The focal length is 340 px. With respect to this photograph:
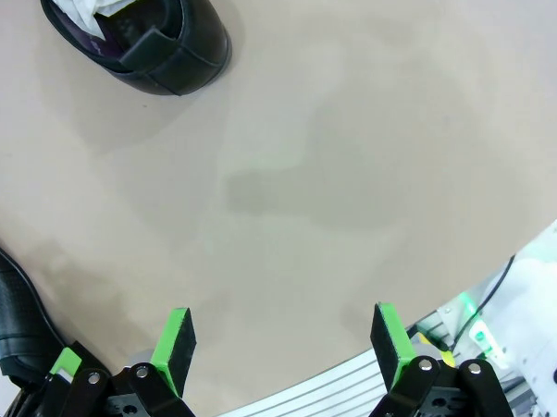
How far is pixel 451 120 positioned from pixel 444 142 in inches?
0.73

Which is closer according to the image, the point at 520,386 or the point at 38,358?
the point at 38,358

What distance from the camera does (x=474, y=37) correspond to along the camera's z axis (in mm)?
207

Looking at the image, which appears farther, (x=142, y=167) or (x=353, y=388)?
(x=353, y=388)

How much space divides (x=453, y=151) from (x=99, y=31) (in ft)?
0.87

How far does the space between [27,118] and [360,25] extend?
0.998ft

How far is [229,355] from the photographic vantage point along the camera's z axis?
0.32 meters

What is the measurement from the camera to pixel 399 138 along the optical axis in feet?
0.79

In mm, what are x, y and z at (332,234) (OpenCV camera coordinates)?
(44, 21, 269)

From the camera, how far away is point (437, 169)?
246mm

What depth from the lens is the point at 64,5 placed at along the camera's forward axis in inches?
5.77

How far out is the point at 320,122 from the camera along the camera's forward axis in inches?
9.45

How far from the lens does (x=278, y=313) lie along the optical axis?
0.30 m

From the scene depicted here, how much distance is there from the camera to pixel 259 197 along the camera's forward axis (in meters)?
0.26

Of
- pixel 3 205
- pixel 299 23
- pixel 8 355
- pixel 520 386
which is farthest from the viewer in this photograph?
pixel 520 386

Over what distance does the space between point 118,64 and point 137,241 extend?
6.93 inches

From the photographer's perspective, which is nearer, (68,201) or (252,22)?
(252,22)

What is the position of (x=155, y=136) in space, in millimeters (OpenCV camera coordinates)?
(-97, -58, 250)

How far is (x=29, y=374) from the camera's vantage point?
250 mm

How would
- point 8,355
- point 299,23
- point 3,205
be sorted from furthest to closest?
point 3,205 > point 8,355 > point 299,23

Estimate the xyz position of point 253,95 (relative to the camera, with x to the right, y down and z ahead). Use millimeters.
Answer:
(-19, -83, 236)

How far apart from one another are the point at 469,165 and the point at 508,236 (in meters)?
0.09

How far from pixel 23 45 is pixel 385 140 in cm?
33.9
